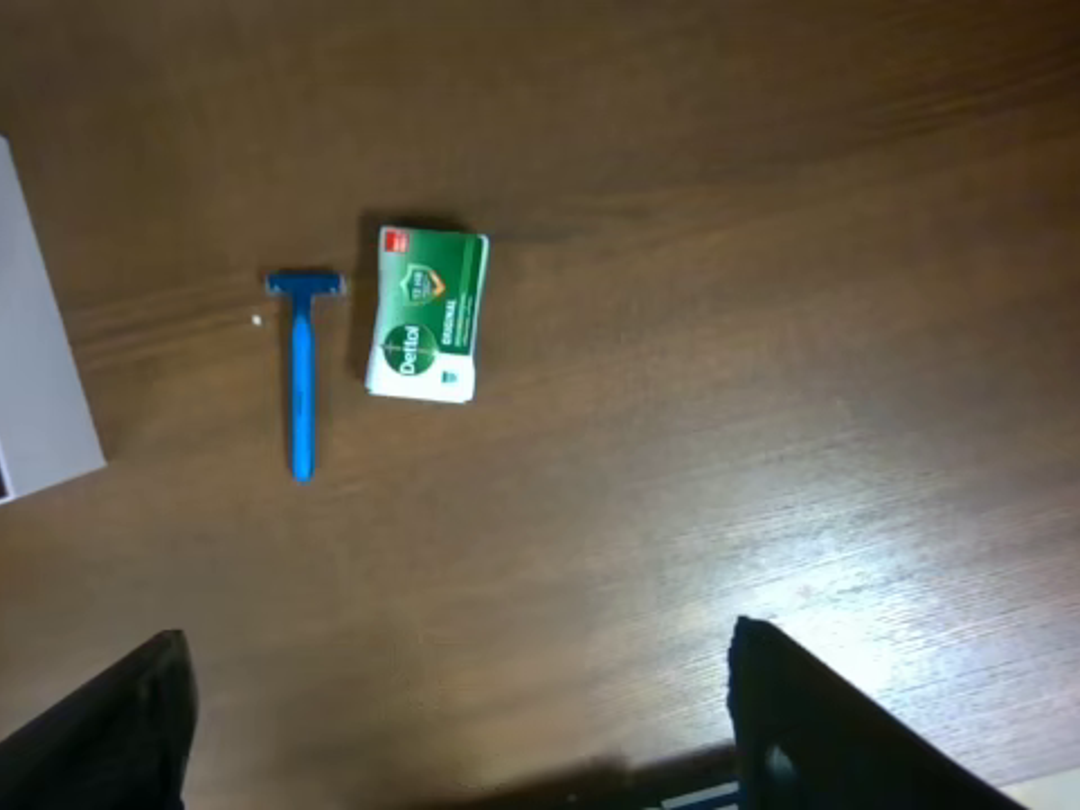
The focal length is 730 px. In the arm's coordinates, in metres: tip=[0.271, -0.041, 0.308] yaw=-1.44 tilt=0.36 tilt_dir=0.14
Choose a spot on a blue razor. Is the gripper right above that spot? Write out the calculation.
Blue razor: pixel (298, 284)
Spot straight below the gripper: (439, 425)
Gap right in the image ≈ -0.078 m
Gap up in the image ≈ 0.078 m
Image right, in the arm's axes = (cos(yaw), sin(yaw)) = (cos(-1.44), sin(-1.44)) = (0.130, -0.991)
Image up, in the arm's axes = (-sin(yaw), cos(yaw)) = (0.991, 0.130)
Move = gap right × image right + gap up × image up = -0.078 × (0.130, -0.991) + 0.078 × (0.991, 0.130) = (0.067, 0.087) m
Goal = tip + move = (0.271, -0.041) + (0.067, 0.087) = (0.338, 0.046) m
Length of the move = √(0.067² + 0.087²) = 0.110 m
Lined up (within 0.02 m)? 0.110 ≥ 0.02, so no
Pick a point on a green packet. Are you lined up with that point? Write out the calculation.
Green packet: pixel (433, 259)
Spot straight below the gripper: (439, 425)
Gap right in the image ≈ -0.004 m
Gap up in the image ≈ 0.089 m
Image right, in the arm's axes = (cos(yaw), sin(yaw)) = (cos(-1.44), sin(-1.44)) = (0.130, -0.991)
Image up, in the arm's axes = (-sin(yaw), cos(yaw)) = (0.991, 0.130)
Move = gap right × image right + gap up × image up = -0.004 × (0.130, -0.991) + 0.089 × (0.991, 0.130) = (0.088, 0.016) m
Goal = tip + move = (0.271, -0.041) + (0.088, 0.016) = (0.359, -0.025) m
Length of the move = √(0.088² + 0.016²) = 0.089 m
Lined up (within 0.02 m)? 0.089 ≥ 0.02, so no
